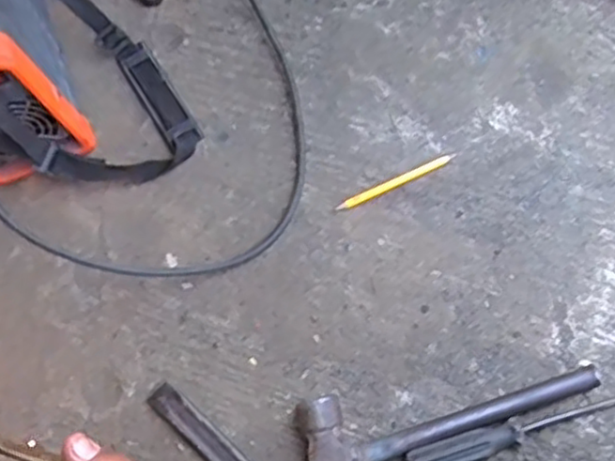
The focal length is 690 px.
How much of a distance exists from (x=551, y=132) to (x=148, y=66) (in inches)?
16.48

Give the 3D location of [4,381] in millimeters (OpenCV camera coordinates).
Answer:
(-277, 142, 675)

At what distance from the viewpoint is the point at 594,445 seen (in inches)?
22.89

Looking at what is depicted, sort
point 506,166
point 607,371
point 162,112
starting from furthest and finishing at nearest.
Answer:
point 162,112 → point 506,166 → point 607,371

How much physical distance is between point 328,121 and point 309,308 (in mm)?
193

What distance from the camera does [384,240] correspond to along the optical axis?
0.668 metres

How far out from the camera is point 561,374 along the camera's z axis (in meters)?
0.608

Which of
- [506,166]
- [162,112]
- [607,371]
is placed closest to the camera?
[607,371]

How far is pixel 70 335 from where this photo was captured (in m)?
0.681

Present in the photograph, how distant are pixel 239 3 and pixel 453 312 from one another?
0.397m

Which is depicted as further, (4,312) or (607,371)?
(4,312)

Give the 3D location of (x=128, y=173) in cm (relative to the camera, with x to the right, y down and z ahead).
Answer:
(-17.3, -5.4, 72.5)

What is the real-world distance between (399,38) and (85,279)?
1.300 feet

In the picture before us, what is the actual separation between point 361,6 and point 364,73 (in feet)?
0.266

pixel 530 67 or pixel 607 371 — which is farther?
pixel 530 67

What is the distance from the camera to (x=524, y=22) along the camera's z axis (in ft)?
2.352

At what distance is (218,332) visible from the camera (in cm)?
66.4

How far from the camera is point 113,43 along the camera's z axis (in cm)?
76.6

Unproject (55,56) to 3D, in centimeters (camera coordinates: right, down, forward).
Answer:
(-24.3, -16.7, 74.5)

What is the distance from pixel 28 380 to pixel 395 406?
1.114 ft

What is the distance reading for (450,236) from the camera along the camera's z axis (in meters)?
0.662

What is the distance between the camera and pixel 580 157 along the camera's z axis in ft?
2.194
